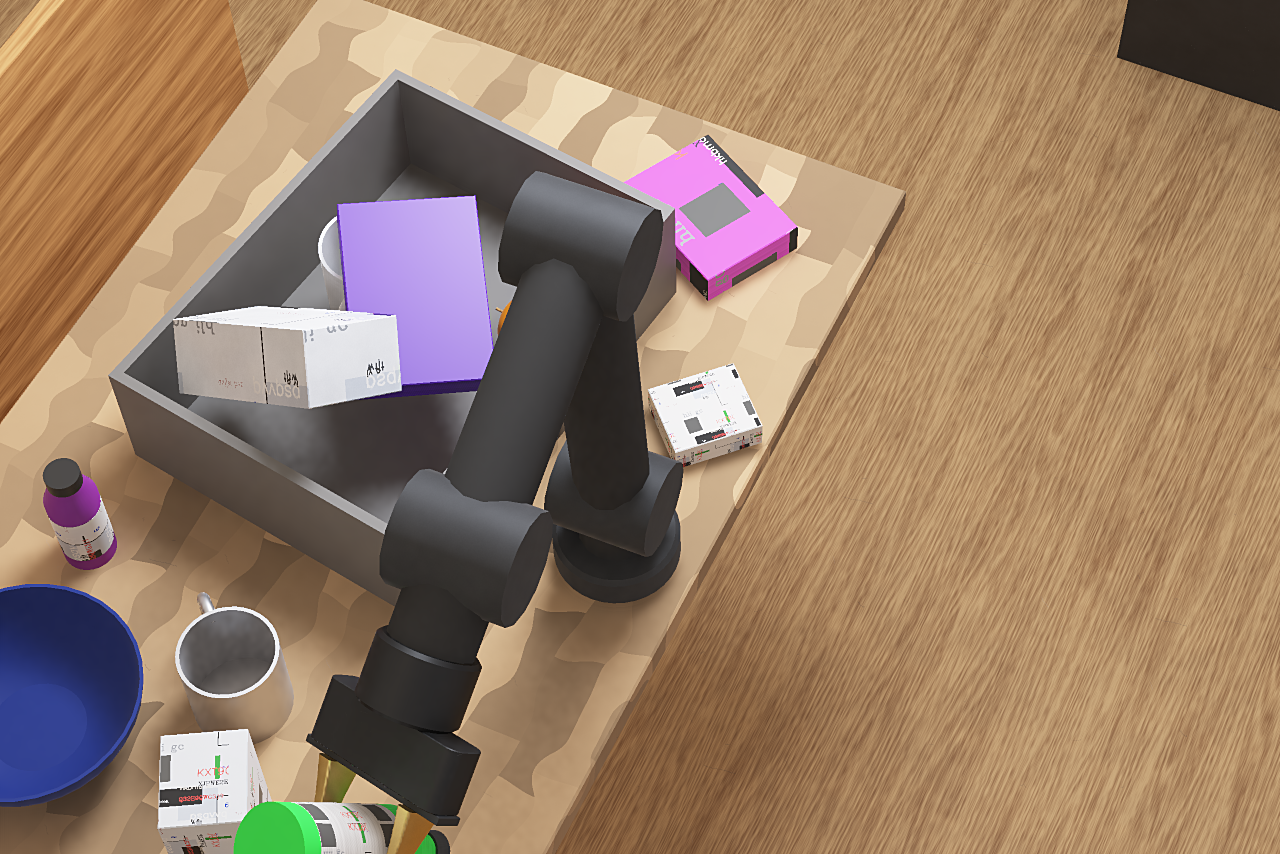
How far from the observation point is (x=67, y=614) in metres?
2.036

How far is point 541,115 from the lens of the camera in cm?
237.7

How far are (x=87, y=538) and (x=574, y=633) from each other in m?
0.410

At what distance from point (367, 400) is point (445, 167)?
0.832ft

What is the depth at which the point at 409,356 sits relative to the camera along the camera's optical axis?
2.073 metres

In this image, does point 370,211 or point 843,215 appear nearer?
point 370,211

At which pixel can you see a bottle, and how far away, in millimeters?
(78,515), 2041 millimeters

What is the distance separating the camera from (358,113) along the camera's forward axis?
2.225m

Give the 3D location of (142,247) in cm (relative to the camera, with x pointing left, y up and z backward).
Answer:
(45.7, 16.5, -229.9)

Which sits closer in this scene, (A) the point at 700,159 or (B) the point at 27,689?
(B) the point at 27,689

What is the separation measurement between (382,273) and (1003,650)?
3.475 ft

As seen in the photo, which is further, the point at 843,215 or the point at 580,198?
the point at 843,215

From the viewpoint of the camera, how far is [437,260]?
210.6 centimetres

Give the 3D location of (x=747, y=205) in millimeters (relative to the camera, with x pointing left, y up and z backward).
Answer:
(-97, 201, -2269)

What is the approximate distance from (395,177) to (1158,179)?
50.28 inches

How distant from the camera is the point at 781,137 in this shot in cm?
328.8

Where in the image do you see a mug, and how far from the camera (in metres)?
[234, 671], 2.046 metres

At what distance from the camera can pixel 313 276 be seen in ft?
7.453

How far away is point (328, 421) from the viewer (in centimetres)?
218.3
